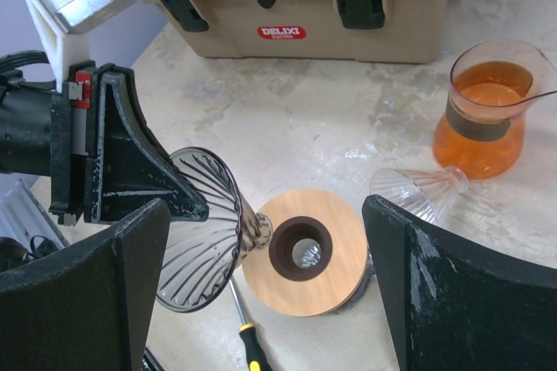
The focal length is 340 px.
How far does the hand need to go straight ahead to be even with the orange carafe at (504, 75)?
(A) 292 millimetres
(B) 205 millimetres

(B) 205 millimetres

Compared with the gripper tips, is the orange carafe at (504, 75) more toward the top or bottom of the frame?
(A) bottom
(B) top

(B) top

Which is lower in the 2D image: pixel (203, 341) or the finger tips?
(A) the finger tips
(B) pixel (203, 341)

(B) pixel (203, 341)

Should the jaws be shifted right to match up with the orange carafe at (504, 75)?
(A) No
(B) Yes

(B) Yes

